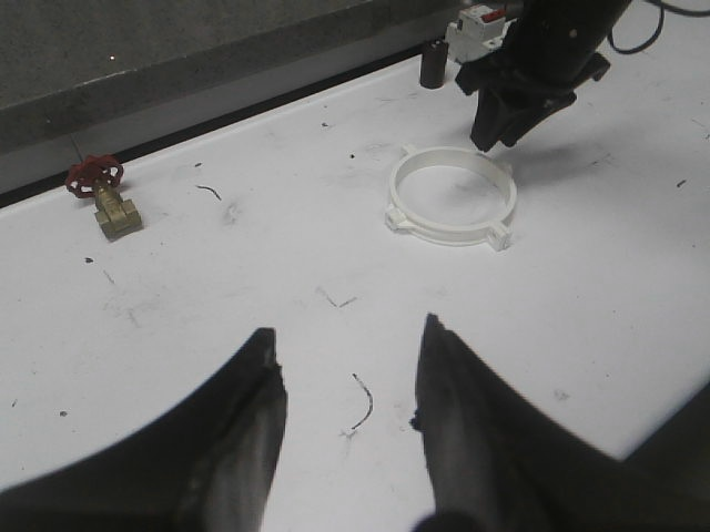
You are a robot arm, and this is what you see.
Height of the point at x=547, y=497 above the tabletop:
295 millimetres
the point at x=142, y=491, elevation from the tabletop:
296 millimetres
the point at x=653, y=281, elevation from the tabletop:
0 millimetres
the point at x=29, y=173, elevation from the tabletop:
21 millimetres
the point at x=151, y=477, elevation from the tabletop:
294 millimetres
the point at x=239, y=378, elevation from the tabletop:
275 millimetres
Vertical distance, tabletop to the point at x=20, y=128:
71 millimetres
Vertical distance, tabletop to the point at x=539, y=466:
291 millimetres
